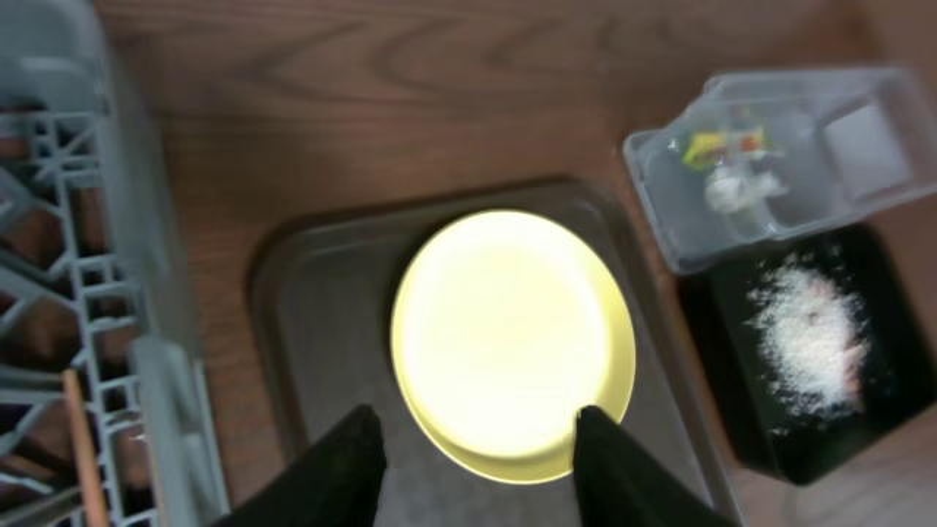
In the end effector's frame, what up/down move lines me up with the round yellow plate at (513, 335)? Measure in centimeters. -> Move the gripper 12.6 centimeters down.
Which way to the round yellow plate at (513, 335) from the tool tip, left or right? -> Right, that's it.
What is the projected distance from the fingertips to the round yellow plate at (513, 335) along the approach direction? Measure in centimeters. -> Approximately 21.6 centimeters.
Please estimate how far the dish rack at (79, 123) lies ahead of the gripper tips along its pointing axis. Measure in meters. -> It's 0.202 meters.
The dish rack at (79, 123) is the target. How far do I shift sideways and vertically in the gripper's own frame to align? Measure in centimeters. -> It's 22.1 centimeters to the left and 2.7 centimeters up.
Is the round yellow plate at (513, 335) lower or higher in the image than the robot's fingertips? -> In the image, the round yellow plate at (513, 335) appears higher than the robot's fingertips.
